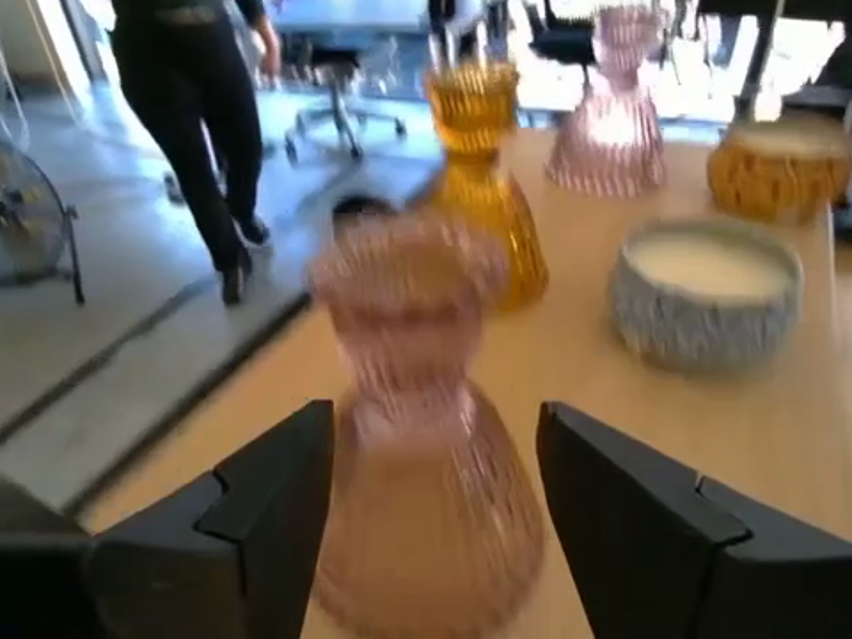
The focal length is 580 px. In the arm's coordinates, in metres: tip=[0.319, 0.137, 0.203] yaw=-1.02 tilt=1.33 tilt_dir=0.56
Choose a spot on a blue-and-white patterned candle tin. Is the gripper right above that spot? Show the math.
Blue-and-white patterned candle tin: pixel (705, 286)
Going straight down, the gripper lands at: (436, 620)
Gap right in the picture ~ 0.103 m
Gap up in the picture ~ 0.097 m
Picture right, in the arm's axes = (cos(yaw), sin(yaw)) = (cos(-1.02), sin(-1.02)) = (0.523, -0.852)
Picture up, in the arm's axes = (-sin(yaw), cos(yaw)) = (0.852, 0.523)
Move = gap right * picture right + gap up * picture up = 0.103 * (0.523, -0.852) + 0.097 * (0.852, 0.523) = (0.137, -0.037) m
New position = tip + move = (0.319, 0.137) + (0.137, -0.037) = (0.456, 0.100) m
Length of the move = sqrt(0.137**2 + (-0.037)**2) = 0.142 m
Lined up (within 0.02 m)? 0.142 >= 0.02, so no
